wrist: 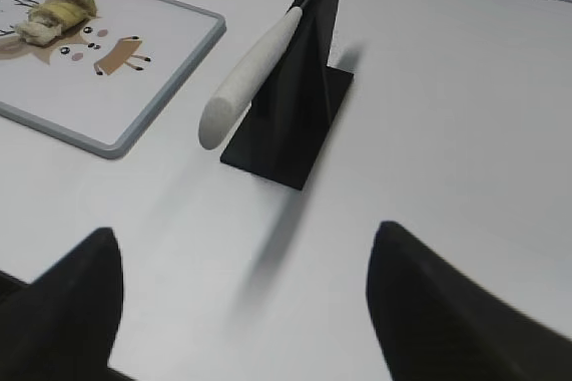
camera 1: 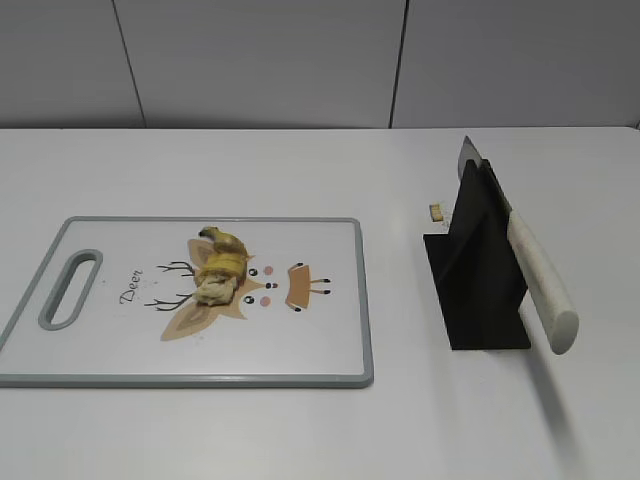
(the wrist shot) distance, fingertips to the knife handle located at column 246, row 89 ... 0.184 metres
